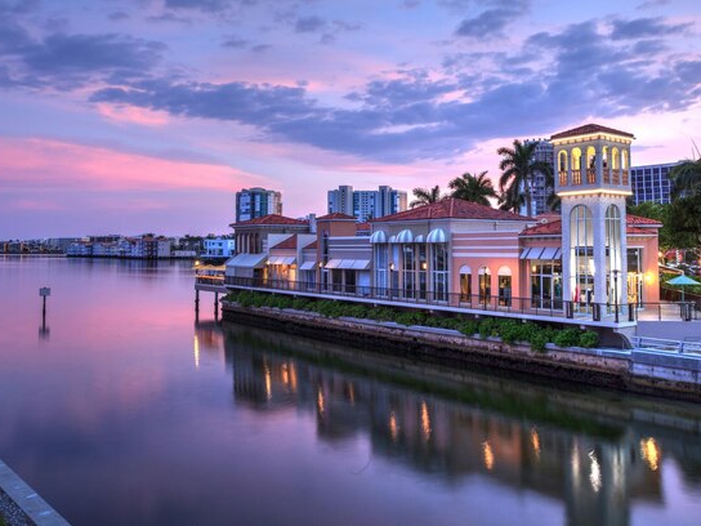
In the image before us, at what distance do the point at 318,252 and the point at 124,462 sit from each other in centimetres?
3091

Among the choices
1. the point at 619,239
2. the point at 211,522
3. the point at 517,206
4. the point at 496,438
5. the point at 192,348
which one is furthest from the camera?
the point at 517,206

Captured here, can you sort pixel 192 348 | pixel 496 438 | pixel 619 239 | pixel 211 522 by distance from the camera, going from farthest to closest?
1. pixel 192 348
2. pixel 619 239
3. pixel 496 438
4. pixel 211 522

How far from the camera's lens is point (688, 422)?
69.0 feet

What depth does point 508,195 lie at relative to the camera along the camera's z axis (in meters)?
54.2

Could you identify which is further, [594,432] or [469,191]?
[469,191]

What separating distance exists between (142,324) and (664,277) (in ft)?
132

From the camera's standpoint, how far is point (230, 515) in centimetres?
1452

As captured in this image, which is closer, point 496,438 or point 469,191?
point 496,438

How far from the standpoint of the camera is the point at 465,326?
32.1m

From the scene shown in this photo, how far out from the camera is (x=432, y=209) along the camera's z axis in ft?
125

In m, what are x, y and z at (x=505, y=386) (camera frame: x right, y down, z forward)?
(6.86, 5.44, 27.37)

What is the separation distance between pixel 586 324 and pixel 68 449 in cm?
2075

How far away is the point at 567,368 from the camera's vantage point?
27.1m

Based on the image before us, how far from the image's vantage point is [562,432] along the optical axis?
2101 centimetres

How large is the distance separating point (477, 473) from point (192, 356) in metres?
24.1

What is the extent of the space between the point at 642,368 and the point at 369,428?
11.3 metres

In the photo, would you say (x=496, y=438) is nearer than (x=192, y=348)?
Yes

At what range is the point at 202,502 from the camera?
50.1 feet

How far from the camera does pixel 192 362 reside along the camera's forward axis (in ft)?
116

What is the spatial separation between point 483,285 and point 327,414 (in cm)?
1425

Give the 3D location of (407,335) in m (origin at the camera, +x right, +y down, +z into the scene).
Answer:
(3.32, 4.23, 35.94)

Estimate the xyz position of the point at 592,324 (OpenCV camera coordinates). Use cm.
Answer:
(1035, 262, 2659)
